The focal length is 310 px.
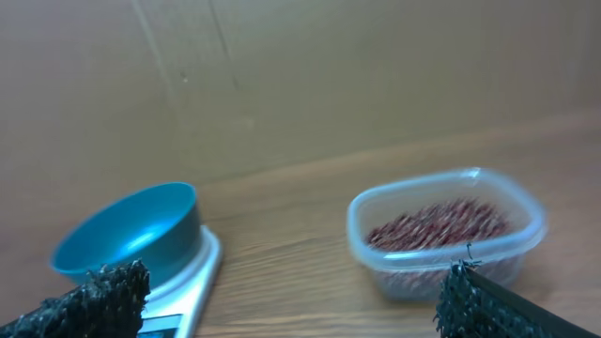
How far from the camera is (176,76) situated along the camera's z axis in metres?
0.592

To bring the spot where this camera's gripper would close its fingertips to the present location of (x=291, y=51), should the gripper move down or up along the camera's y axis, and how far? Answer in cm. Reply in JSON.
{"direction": "up", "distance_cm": 24.7}

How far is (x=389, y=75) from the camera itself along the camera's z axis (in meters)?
0.557

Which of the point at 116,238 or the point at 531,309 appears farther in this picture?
the point at 116,238

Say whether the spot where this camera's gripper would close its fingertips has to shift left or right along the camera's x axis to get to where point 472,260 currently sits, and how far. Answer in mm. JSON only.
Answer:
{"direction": "right", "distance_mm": 134}

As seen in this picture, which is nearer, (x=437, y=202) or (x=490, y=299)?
(x=490, y=299)

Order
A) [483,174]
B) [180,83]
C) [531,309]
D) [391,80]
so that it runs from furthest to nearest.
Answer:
[180,83]
[391,80]
[483,174]
[531,309]

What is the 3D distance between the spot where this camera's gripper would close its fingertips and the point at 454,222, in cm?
25.1

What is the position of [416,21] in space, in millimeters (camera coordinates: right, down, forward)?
(201, -249, 515)

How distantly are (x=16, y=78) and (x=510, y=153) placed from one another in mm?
932

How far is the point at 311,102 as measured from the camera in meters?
0.591

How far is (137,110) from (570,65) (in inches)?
31.92

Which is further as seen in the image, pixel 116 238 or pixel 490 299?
pixel 116 238

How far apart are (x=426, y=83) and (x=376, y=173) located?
19.7 cm

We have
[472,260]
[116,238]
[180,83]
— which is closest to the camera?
[472,260]

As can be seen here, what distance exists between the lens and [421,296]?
0.273 metres

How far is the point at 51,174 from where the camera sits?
2.338 feet

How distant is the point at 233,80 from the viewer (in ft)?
1.921

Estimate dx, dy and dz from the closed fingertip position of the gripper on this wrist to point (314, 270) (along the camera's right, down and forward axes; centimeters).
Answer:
(1.9, 8.6, 26.2)

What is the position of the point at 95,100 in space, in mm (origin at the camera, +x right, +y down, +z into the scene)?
(-419, -138, 626)

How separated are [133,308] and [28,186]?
0.889 meters

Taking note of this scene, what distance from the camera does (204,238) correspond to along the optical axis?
0.397 m

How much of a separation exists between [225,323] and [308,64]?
440mm

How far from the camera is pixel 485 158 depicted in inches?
18.73

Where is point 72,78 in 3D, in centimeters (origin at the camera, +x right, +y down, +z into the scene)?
(-45.4, -18.0, 60.9)

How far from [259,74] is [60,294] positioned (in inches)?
18.65

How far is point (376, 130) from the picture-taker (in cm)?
60.3
